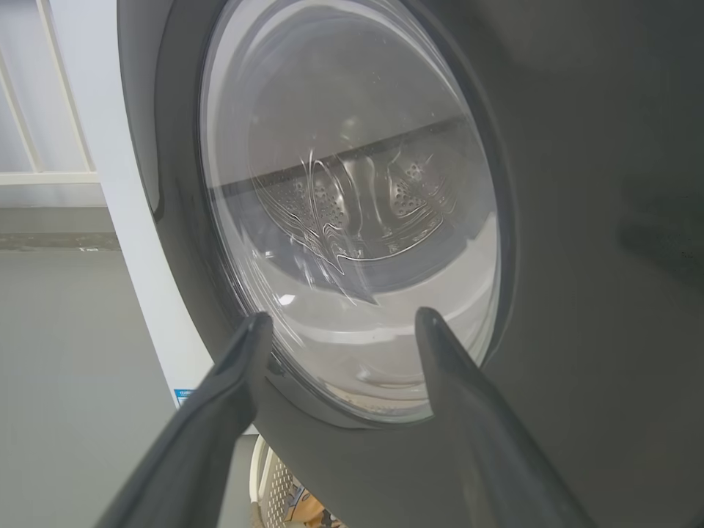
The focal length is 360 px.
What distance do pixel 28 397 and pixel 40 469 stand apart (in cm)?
18.6

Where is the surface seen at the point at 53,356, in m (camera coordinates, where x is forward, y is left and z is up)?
(0.764, 0.644, -0.199)

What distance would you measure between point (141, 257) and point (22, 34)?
0.987 m

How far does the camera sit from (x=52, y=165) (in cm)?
107.3

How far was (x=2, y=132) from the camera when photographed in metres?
1.004

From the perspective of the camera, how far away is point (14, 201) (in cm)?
117.9

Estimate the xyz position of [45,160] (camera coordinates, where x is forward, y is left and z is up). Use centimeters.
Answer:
(106.2, 93.1, 31.5)

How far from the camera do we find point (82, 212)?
3.955 feet

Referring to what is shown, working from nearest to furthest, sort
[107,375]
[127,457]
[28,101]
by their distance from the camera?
[127,457]
[107,375]
[28,101]

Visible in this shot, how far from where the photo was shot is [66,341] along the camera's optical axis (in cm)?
80.5

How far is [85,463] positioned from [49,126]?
38.10 inches

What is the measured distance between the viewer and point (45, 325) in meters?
0.840

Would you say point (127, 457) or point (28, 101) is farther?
point (28, 101)

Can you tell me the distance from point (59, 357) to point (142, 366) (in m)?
0.193

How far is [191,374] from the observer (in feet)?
1.717

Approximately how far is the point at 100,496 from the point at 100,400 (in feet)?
0.674

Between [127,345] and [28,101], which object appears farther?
[28,101]

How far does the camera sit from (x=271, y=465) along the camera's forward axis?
0.458m

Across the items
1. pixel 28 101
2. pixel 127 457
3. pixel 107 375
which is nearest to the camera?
pixel 127 457

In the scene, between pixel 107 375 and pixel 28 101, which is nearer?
pixel 107 375

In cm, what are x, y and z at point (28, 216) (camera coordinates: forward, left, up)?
(117.2, 108.3, 15.8)

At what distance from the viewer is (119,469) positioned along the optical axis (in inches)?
21.75

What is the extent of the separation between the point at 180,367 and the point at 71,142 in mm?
946
